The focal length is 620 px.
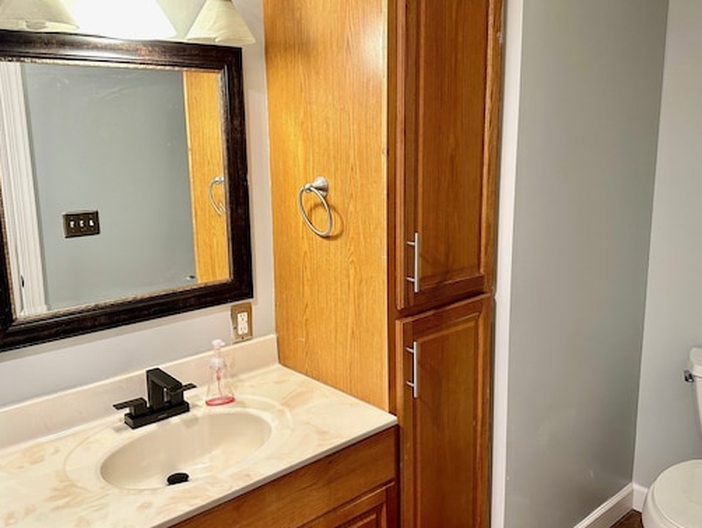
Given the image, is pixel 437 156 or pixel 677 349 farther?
pixel 677 349

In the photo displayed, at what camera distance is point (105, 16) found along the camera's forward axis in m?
1.49

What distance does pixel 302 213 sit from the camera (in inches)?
70.4

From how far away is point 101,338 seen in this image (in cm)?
161

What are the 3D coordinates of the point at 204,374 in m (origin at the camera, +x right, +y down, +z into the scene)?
(-0.43, 0.33, 1.81)

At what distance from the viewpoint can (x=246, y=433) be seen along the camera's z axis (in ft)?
5.59

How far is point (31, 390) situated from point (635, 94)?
2128 mm

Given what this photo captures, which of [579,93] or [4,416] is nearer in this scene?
[4,416]

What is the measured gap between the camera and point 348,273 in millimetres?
1702

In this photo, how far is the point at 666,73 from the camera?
7.64ft

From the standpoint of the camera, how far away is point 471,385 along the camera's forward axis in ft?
6.22

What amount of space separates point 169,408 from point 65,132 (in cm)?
75

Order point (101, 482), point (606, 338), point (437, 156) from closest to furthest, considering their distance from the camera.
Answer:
point (101, 482) → point (437, 156) → point (606, 338)

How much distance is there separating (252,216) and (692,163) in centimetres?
163

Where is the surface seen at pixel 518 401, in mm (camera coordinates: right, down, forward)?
(524, 431, 1976)

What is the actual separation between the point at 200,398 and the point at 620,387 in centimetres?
164

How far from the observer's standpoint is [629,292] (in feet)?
7.88

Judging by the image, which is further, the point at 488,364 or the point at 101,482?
the point at 488,364

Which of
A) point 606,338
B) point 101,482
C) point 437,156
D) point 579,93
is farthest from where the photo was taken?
point 606,338

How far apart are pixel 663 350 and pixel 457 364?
1136 millimetres

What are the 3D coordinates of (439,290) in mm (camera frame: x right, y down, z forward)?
(244, 73, 1724)

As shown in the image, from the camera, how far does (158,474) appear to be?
5.21ft

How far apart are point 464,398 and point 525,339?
0.88 feet
